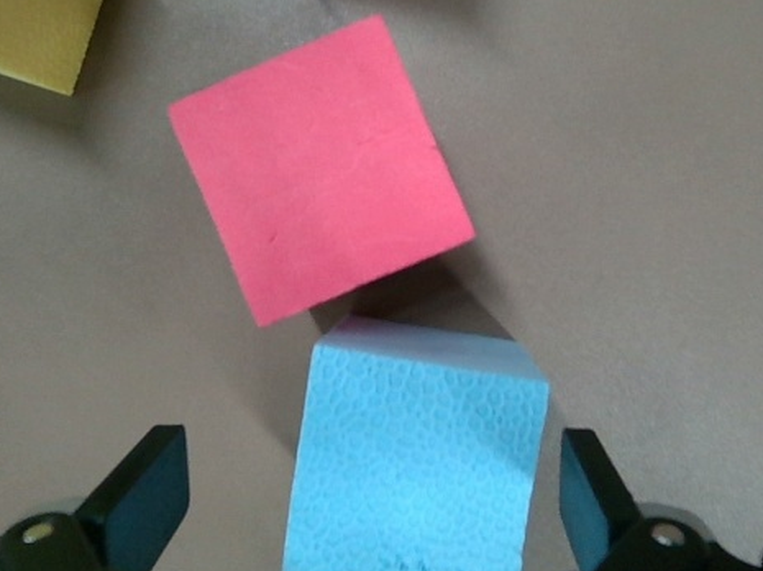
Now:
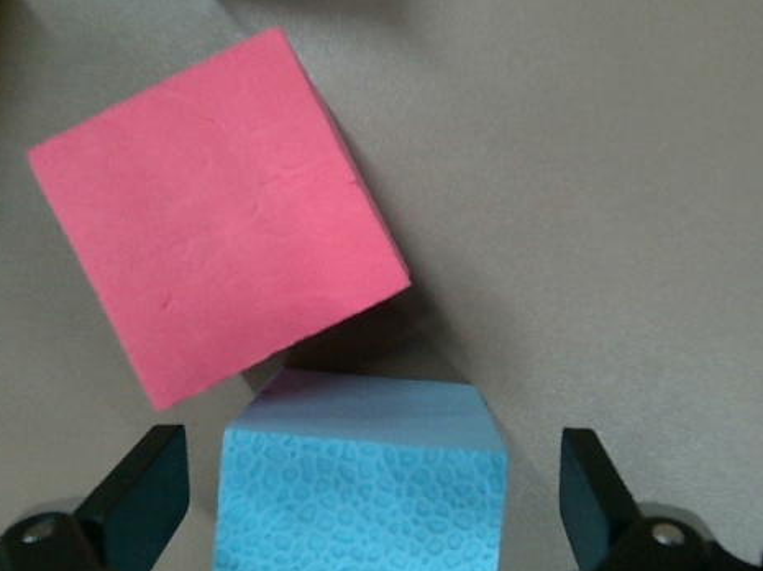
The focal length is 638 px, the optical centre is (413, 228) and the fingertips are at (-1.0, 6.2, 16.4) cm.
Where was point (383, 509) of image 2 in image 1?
[440, 420]
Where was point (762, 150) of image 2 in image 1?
out of view
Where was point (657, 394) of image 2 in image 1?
[681, 362]
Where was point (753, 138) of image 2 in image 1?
out of view
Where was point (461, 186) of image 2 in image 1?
[518, 165]
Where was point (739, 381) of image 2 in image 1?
[757, 356]
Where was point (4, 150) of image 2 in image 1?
[122, 109]
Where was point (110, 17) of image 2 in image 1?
[220, 0]
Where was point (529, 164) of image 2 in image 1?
[579, 149]
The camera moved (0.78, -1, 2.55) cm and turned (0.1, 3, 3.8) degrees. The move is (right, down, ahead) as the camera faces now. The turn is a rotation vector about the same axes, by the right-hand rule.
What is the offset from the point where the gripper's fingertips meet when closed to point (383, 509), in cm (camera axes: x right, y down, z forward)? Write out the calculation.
Match in image 1: (440, 420)
Lens distortion: small
With the camera's turn undone = (440, 420) rotated by (-0.1, -3, -3.8) degrees = (419, 420)
Disparity in y = 420 − 509 = -89 px
Pixels from centre = 420 − 228 = 192 px
Depth = (focal length × move down − pixels from centre × move ahead) / disparity = (638 × (-1) − 192 × 2.55) / (-89) = (-638 − 489.6) / (-89) = -1127.6 / (-89) = 12.7 cm
Right of the camera = (x − centre x) × depth / focal length = (383 − 413) × 12.7 / 638 = -0.6 cm
Down from the camera = (y − centre y) × depth / focal length = (509 − 228) × 12.7 / 638 = 5.6 cm
From the fingertips = (right, down, depth) − fingertips = (-0.6, 5.6, 12.7) − (-1.0, 6.2, 16.4) = (0.4, -0.6, -3.7) cm
Between the fingers? maybe
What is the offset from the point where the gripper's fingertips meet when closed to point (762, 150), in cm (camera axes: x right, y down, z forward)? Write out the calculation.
Match in image 1: out of view, so can't triangulate
Estimated depth ≈ 19.1 cm
Right of the camera = (x − centre x) × depth / focal length = (762 − 413) × 19.1 / 638 = 10.4 cm
Down from the camera = (y − centre y) × depth / focal length = (150 − 228) × 19.1 / 638 = -2.3 cm
From the fingertips = (right, down, depth) − fingertips = (10.4, -2.3, 19.1) − (-1.0, 6.2, 16.4) = (11.4, -8.5, 2.7) cm
Between the fingers? no
